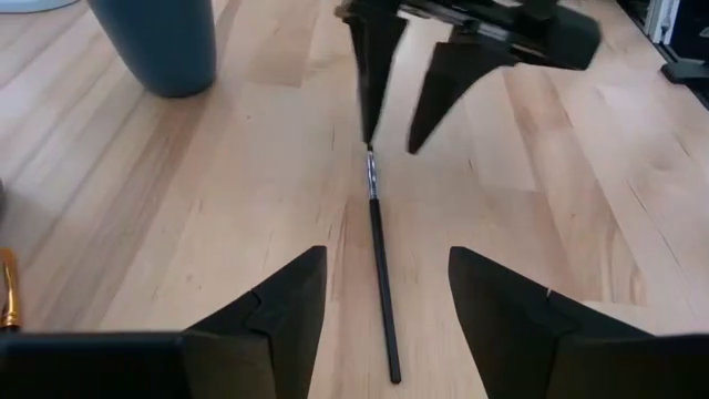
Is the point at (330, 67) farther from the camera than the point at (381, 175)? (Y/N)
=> Y
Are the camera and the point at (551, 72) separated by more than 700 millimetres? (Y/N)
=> N
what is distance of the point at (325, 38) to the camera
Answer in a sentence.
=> Along the camera's viewing axis, the point at (325, 38) is 340 millimetres out.
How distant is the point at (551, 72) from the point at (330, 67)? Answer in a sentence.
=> The actual distance between the point at (330, 67) and the point at (551, 72) is close to 215 millimetres.
